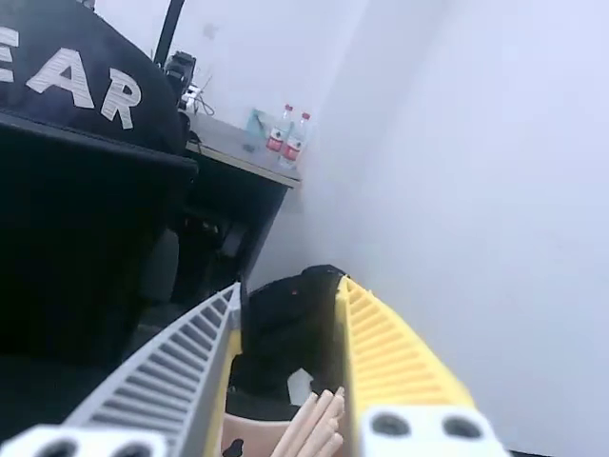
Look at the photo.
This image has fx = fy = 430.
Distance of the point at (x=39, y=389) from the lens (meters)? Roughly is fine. about 0.39 meters
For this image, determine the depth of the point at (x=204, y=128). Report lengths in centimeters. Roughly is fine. about 153 centimeters
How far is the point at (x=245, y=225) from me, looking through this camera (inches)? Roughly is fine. about 62 inches
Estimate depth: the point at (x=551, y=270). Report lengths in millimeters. about 754 millimeters
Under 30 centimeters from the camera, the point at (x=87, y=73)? nope
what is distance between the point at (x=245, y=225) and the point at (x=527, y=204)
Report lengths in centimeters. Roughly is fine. about 98 centimeters
